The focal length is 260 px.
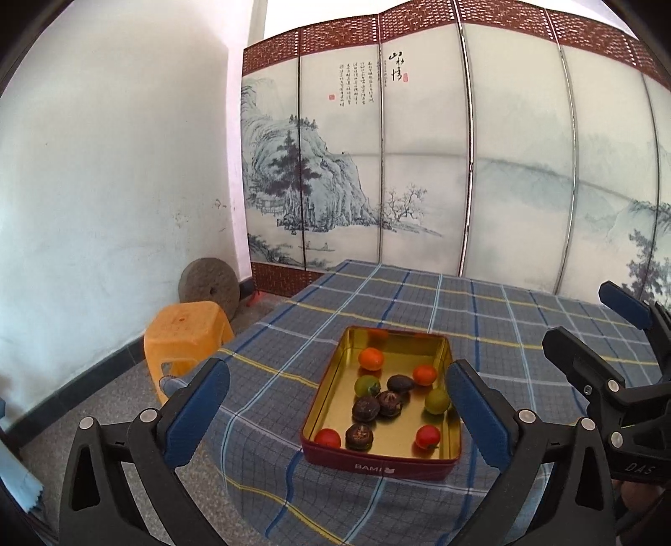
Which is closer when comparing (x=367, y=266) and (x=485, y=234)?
(x=367, y=266)

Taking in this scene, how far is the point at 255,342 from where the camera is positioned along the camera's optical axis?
47.3 centimetres

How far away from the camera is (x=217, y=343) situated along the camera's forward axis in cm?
82.3

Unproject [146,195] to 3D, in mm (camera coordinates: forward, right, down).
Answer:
(1110, -1083, -507)

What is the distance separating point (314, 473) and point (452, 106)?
4.121 ft

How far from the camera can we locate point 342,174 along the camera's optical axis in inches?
52.73

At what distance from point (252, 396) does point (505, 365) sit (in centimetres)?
43.8

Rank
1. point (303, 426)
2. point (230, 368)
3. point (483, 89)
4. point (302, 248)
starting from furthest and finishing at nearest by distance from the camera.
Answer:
1. point (302, 248)
2. point (483, 89)
3. point (230, 368)
4. point (303, 426)

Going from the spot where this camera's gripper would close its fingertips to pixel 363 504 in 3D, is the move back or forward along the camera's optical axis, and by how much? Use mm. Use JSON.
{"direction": "forward", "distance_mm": 75}

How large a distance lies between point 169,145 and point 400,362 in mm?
1638

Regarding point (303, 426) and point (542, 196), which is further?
point (542, 196)

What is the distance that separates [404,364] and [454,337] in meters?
0.145

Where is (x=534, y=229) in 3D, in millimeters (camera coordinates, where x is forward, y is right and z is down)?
(836, 834, -231)

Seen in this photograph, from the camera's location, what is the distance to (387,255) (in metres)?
1.374

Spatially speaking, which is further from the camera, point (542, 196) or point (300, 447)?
point (542, 196)

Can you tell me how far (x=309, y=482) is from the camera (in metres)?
0.231

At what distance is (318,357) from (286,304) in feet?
0.710

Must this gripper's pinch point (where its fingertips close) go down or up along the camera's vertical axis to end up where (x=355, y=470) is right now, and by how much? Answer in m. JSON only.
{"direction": "down", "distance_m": 0.172}

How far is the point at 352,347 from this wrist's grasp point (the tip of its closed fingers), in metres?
0.329

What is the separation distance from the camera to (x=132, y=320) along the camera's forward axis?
116.0cm

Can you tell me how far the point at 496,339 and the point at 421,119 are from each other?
101.7 cm

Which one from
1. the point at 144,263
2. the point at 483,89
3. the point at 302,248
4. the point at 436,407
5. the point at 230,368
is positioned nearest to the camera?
the point at 436,407

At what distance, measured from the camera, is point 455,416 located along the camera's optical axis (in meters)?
0.267

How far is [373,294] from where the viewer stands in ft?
2.160

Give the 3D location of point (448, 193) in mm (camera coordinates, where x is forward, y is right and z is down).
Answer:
(1002, 491, -394)

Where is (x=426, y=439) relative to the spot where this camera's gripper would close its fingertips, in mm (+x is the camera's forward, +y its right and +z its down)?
(120, 106, 147)

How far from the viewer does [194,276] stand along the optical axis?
144.9 centimetres
